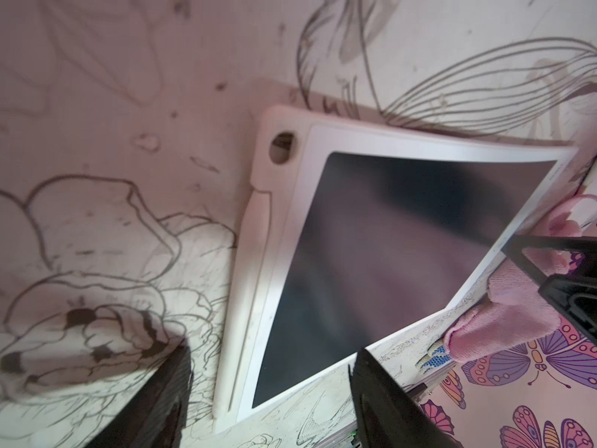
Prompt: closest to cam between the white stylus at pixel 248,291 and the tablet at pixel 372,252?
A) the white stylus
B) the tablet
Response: A

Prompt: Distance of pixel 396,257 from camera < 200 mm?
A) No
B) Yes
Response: B

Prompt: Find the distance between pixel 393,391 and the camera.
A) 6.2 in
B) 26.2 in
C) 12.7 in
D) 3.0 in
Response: D

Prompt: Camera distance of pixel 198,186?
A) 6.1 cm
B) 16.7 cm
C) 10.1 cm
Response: A

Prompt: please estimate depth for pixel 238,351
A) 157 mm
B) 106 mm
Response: B

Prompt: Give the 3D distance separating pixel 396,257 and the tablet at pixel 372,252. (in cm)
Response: 2.5 cm

